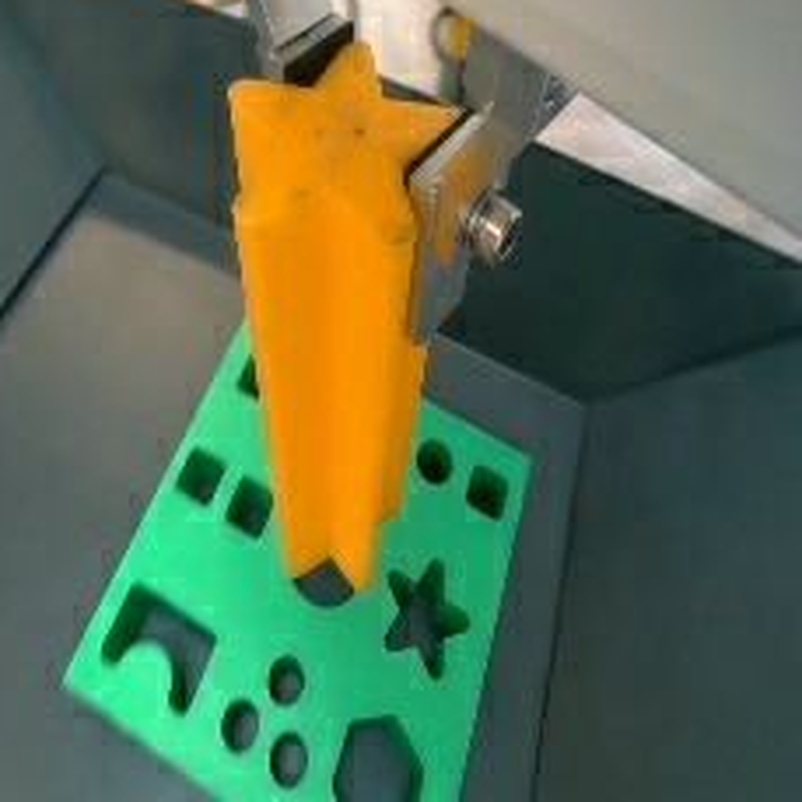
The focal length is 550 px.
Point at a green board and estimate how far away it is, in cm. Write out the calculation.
Location: (379, 663)
Edges: (147, 512), (482, 679)
Span in pixels = √((482 − 147)² + (679 − 512)²) = 374 px
Actual span ≈ 22.9 cm
Distance from the camera = focal length × actual span / span in pixels = 550 × 22.9 / 374 = 33.7 cm
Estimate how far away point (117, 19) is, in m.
0.461
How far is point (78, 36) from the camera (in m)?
0.485
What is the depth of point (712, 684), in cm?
31.1
